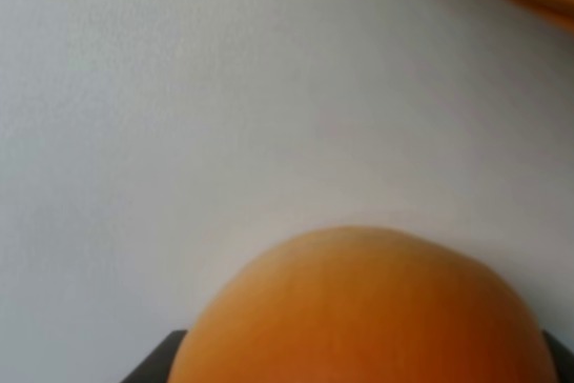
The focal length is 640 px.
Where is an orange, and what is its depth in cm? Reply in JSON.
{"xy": [353, 335], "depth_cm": 8.7}
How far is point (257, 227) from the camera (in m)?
0.119
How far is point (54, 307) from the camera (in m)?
0.121
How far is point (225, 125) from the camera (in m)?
0.114
